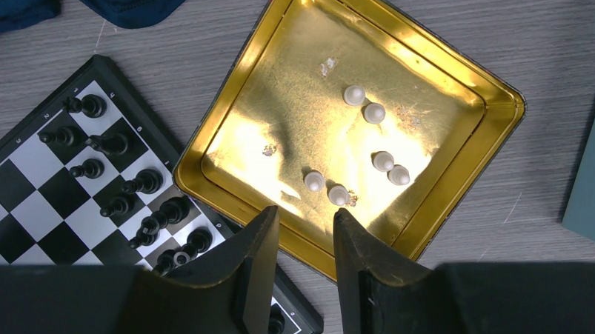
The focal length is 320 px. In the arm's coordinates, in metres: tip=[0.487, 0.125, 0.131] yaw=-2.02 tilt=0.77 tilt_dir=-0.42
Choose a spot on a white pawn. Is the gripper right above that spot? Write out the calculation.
White pawn: pixel (354, 96)
Where the gripper would land: (310, 183)
Gap right in the picture: about 0.034 m
Gap up in the picture: about 0.066 m
Picture right, in the arm's axes = (cos(yaw), sin(yaw)) = (cos(-2.02), sin(-2.02)) = (-0.434, -0.901)
Picture up, in the arm's axes = (-sin(yaw), cos(yaw)) = (0.901, -0.434)
Move = gap right * picture right + gap up * picture up = 0.034 * (-0.434, -0.901) + 0.066 * (0.901, -0.434) = (0.045, -0.059) m
Goal = tip + move = (0.487, 0.125) + (0.045, -0.059) = (0.532, 0.066) m
Length of the move = sqrt(0.045^2 + (-0.059)^2) = 0.074 m
Lined up (within 0.02 m)? 0.074 >= 0.02, so no
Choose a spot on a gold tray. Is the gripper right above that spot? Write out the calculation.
Gold tray: pixel (333, 41)
Where the gripper would land: (310, 183)
Gap right in the picture: about 0.018 m
Gap up in the picture: about 0.108 m
Picture right, in the arm's axes = (cos(yaw), sin(yaw)) = (cos(-2.02), sin(-2.02)) = (-0.434, -0.901)
Picture up, in the arm's axes = (-sin(yaw), cos(yaw)) = (0.901, -0.434)
Move = gap right * picture right + gap up * picture up = 0.018 * (-0.434, -0.901) + 0.108 * (0.901, -0.434) = (0.089, -0.063) m
Goal = tip + move = (0.487, 0.125) + (0.089, -0.063) = (0.576, 0.062) m
Length of the move = sqrt(0.089^2 + (-0.063)^2) = 0.109 m
Lined up (within 0.02 m)? 0.109 >= 0.02, so no
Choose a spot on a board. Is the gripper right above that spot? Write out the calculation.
Board: pixel (58, 232)
Where the gripper would land: (310, 183)
Gap right in the picture: about -0.205 m
Gap up in the picture: about -0.039 m
Picture right, in the arm's axes = (cos(yaw), sin(yaw)) = (cos(-2.02), sin(-2.02)) = (-0.434, -0.901)
Picture up, in the arm's axes = (-sin(yaw), cos(yaw)) = (0.901, -0.434)
Move = gap right * picture right + gap up * picture up = -0.205 * (-0.434, -0.901) + (-0.039) * (0.901, -0.434) = (0.054, 0.202) m
Goal = tip + move = (0.487, 0.125) + (0.054, 0.202) = (0.541, 0.327) m
Length of the move = sqrt(0.054^2 + 0.202^2) = 0.209 m
Lined up (within 0.02 m)? 0.209 >= 0.02, so no
